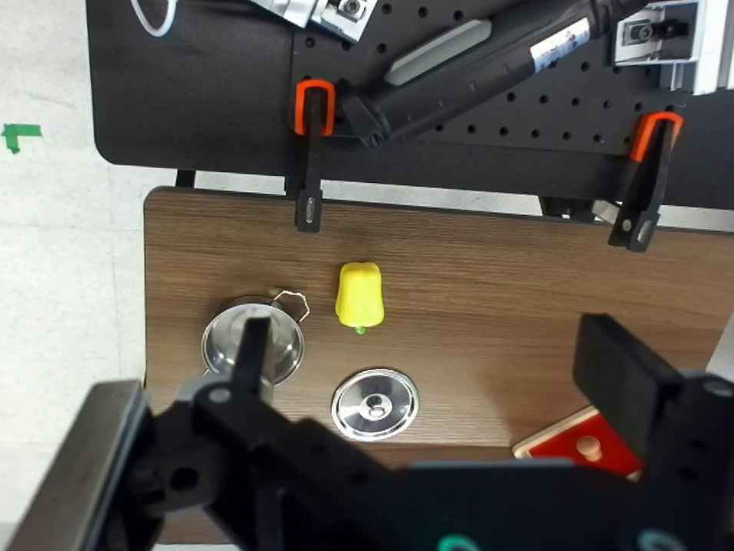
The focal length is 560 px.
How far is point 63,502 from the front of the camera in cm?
8.2

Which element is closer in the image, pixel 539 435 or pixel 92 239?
pixel 539 435

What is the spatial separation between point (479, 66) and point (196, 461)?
406 mm

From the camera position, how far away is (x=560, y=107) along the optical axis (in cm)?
50.7

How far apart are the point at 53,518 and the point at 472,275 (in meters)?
0.551

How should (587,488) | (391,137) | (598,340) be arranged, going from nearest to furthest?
(587,488) < (598,340) < (391,137)

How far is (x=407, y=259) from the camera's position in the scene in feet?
1.921

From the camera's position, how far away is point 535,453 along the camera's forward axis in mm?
720

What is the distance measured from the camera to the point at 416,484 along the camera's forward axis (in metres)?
0.083

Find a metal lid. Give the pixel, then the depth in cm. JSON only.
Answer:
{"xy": [375, 405], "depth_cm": 66.0}

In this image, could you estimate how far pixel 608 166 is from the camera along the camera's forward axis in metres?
0.548

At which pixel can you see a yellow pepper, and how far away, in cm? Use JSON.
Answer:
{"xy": [361, 296], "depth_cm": 55.4}

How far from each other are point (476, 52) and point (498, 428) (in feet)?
1.497

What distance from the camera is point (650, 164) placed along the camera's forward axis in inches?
20.50

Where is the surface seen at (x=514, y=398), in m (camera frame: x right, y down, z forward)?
(0.178, 0.149, 0.690)

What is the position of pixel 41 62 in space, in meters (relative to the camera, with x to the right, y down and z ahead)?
(-0.666, -0.437, 1.116)

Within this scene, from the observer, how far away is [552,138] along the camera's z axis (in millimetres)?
518

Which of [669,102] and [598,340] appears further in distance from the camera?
[669,102]

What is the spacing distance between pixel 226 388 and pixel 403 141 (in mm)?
381
